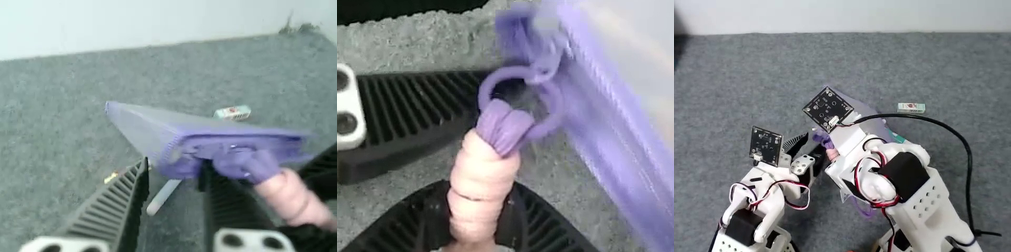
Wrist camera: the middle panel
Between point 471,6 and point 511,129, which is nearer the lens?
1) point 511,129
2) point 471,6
1
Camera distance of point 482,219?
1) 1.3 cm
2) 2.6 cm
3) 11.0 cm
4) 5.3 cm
3
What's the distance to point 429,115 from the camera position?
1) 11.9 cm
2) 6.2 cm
1
